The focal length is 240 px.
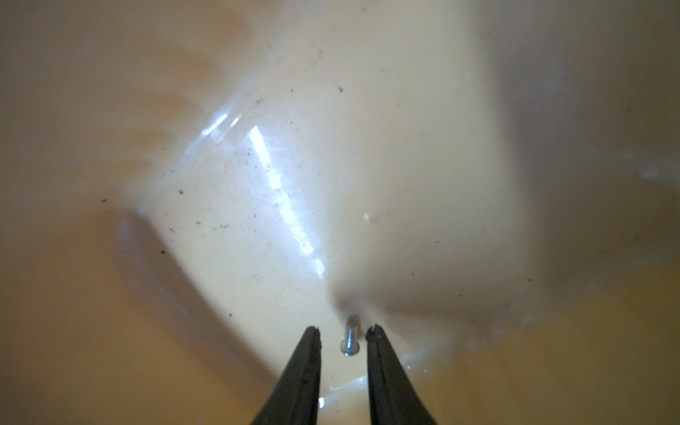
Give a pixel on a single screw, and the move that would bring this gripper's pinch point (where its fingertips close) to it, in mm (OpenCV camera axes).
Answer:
(349, 336), offset (4, 6, 17)

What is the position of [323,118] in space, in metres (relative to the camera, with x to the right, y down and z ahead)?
(-0.006, -0.030, 0.085)

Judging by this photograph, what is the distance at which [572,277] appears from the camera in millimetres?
93

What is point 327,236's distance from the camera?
10.0 cm

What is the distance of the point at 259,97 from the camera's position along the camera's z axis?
0.086 meters

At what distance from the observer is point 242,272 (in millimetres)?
111

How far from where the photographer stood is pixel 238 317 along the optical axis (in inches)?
4.76

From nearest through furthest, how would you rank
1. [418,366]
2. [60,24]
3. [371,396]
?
[60,24], [371,396], [418,366]

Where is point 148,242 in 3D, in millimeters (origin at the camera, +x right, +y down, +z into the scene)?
(-90, 15, 111)

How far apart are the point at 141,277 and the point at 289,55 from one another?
0.380ft

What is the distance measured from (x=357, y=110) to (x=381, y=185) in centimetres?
2.6

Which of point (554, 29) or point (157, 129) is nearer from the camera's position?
point (554, 29)

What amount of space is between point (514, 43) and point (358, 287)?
97mm

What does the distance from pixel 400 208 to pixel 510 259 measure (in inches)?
1.87

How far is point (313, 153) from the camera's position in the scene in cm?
9.0

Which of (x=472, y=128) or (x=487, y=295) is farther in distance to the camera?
(x=487, y=295)

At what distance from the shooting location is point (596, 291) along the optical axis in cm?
9.2

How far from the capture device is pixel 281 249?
0.105 m
